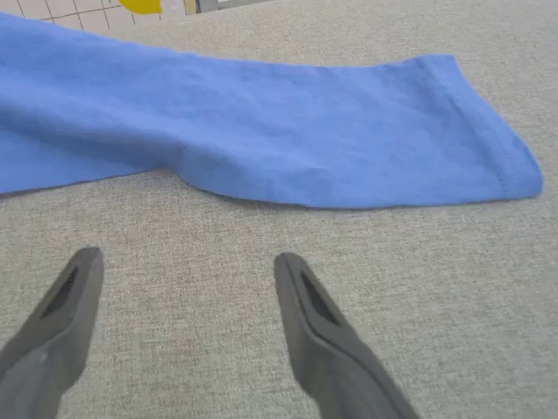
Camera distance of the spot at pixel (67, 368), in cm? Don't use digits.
seven centimetres
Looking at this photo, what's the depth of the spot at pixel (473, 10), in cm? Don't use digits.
thirty-four centimetres
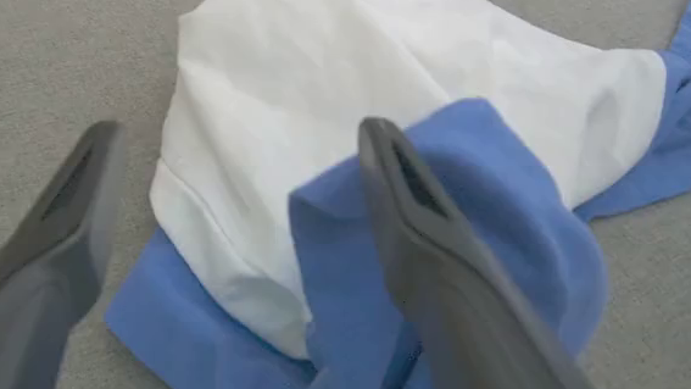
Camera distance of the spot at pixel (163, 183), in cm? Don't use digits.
twenty centimetres
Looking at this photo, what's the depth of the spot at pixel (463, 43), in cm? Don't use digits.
twenty-four centimetres
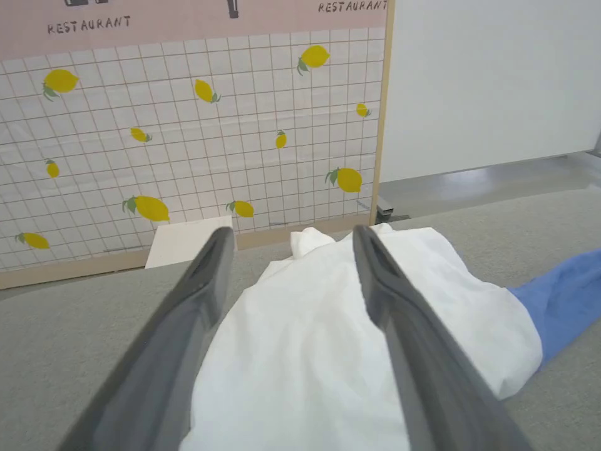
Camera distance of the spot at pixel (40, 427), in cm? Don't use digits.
twenty-three centimetres
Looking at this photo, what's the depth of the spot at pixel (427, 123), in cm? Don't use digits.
one hundred ten centimetres
